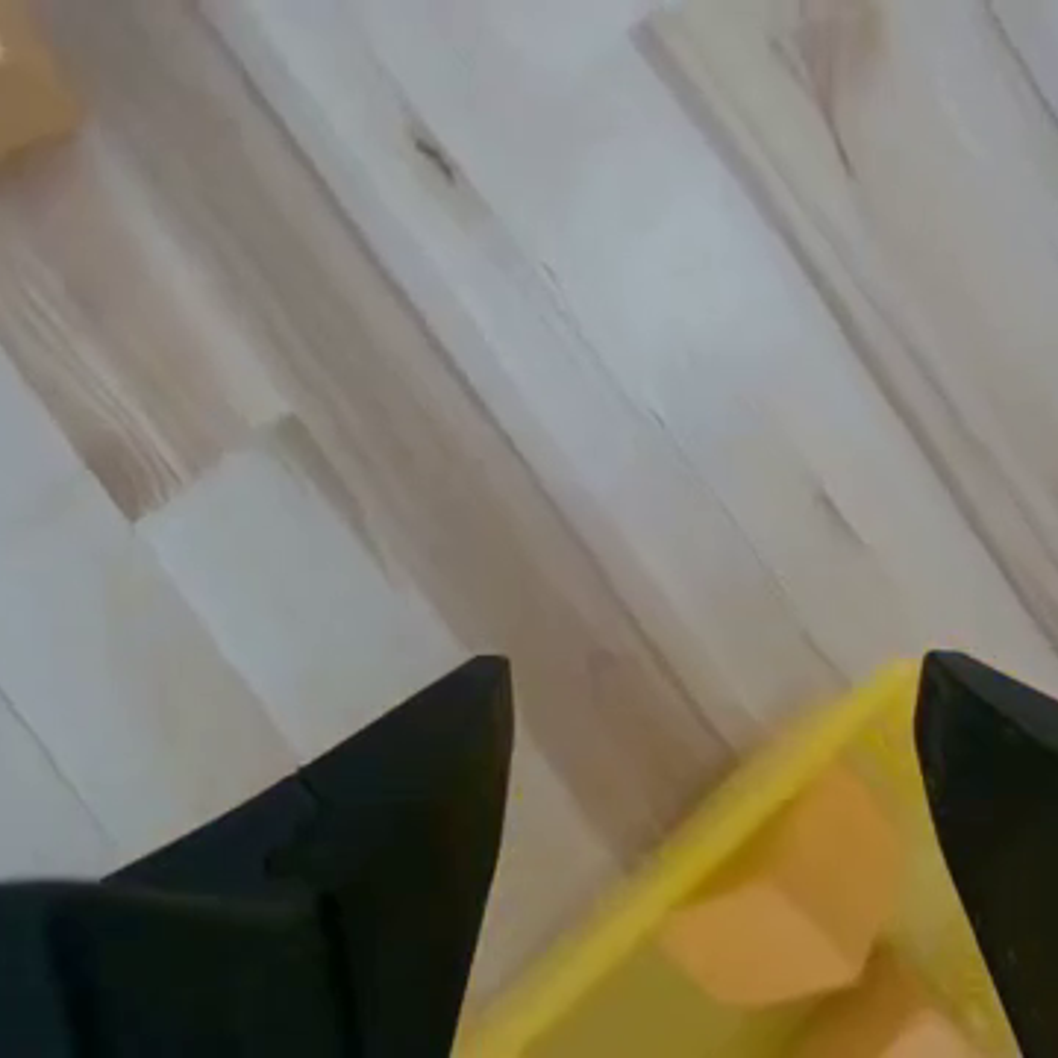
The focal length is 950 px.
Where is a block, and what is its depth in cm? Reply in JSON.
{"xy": [771, 938], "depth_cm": 19.1}
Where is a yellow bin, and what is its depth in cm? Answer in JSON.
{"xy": [601, 1003], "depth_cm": 21.3}
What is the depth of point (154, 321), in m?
0.208
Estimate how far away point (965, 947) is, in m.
0.217
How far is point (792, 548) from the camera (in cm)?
21.7
